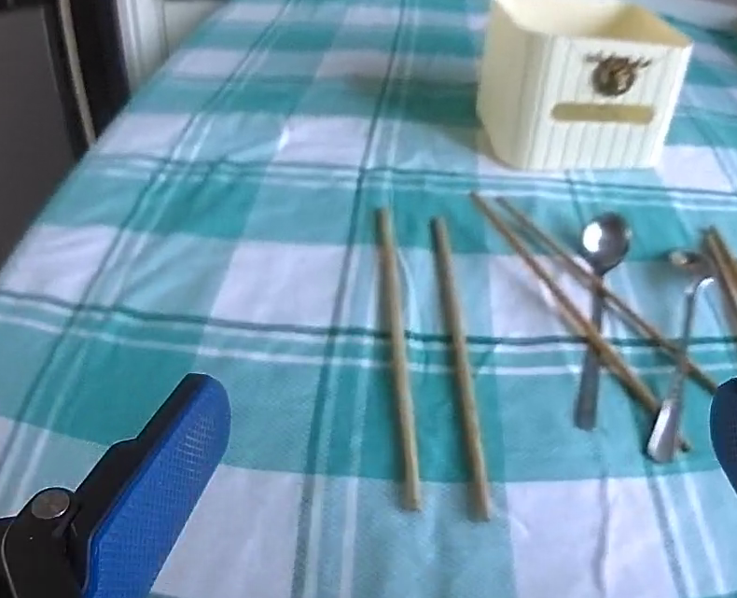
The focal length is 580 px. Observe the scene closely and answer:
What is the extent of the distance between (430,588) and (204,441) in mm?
167

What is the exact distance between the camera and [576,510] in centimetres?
25.6

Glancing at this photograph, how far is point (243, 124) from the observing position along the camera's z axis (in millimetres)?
510

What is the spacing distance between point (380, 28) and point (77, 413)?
0.606 meters

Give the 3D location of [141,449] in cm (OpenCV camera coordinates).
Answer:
(-4.0, 2.7, 9.3)

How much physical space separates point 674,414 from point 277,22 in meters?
0.677

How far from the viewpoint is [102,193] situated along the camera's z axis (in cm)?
43.8

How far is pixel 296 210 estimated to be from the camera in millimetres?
425

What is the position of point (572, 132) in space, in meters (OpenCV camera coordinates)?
(0.165, -0.135, 0.436)

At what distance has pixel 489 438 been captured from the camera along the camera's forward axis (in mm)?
289

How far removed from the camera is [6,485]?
0.844 ft

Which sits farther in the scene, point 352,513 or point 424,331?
point 424,331

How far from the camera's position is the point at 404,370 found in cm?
32.0

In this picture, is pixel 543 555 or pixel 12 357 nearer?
pixel 543 555

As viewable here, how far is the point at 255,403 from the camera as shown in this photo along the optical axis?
30.7 cm

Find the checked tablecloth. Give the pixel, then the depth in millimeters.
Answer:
(249,252), 392 millimeters

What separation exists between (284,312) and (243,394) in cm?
6.4

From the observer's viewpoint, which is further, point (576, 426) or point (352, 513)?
point (576, 426)
